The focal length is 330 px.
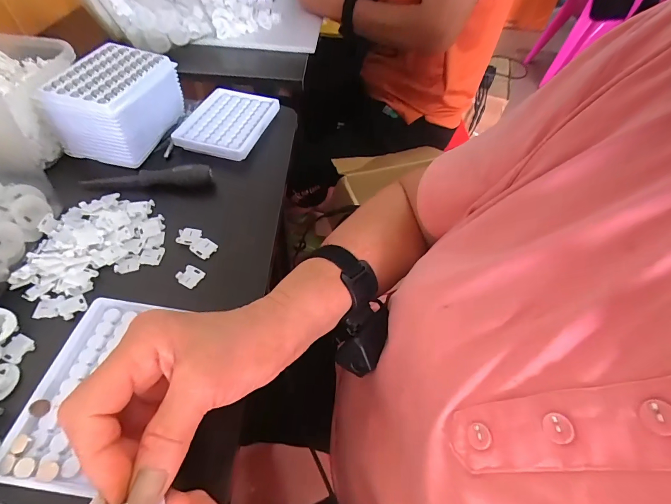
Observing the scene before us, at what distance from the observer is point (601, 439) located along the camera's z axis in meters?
0.142

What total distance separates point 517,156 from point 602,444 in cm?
16.4

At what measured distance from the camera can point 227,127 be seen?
44.1cm

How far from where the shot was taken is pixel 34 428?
22.7 centimetres

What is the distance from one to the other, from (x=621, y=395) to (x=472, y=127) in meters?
1.279

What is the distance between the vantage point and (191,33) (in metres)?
0.564

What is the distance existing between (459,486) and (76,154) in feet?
1.670

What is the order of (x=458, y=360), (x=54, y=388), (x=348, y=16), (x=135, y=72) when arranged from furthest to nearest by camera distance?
(x=348, y=16)
(x=135, y=72)
(x=54, y=388)
(x=458, y=360)

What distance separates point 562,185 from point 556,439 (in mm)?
128

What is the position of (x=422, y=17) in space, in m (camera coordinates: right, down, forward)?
(0.164, -0.443, 0.626)

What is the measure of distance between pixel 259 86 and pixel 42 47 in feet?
0.967

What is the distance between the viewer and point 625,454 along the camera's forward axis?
0.136 metres

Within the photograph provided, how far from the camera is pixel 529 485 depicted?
156 mm

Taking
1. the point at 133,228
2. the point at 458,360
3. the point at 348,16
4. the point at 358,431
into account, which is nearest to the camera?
the point at 458,360

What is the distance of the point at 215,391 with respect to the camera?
6.90 inches

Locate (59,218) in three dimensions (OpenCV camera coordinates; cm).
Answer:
(-29.1, -3.6, 35.0)

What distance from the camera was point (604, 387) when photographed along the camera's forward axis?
0.486ft

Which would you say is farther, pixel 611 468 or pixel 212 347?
pixel 212 347

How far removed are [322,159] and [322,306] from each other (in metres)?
0.648

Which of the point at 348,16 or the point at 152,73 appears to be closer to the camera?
the point at 152,73

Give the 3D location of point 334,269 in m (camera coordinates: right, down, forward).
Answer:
(-0.001, 0.014, 0.266)

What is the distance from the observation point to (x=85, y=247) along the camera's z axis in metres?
0.316

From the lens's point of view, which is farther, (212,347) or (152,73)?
(152,73)
